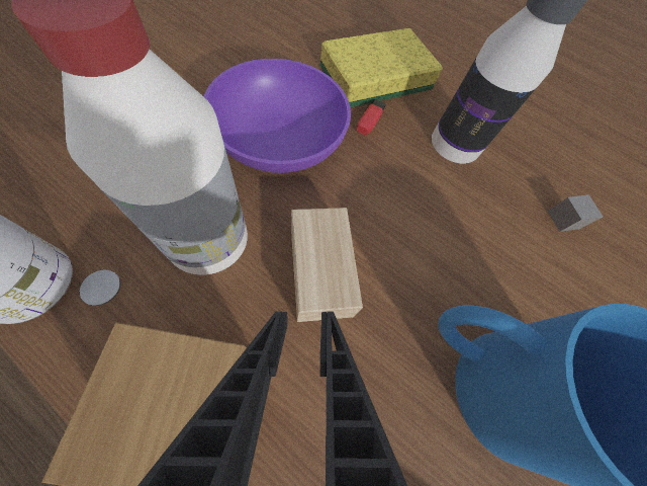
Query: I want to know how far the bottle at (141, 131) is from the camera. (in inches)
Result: It's 4.1 inches away.
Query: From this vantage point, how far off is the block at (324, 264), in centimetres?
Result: Maybe 19.0 centimetres.
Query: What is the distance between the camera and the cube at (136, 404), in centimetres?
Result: I'd estimate 12.3 centimetres.
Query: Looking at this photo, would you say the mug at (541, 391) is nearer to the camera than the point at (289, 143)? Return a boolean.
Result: true
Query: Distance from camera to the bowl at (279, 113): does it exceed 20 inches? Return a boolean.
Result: false
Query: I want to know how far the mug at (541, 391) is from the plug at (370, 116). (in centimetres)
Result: Estimated: 24.5 centimetres.
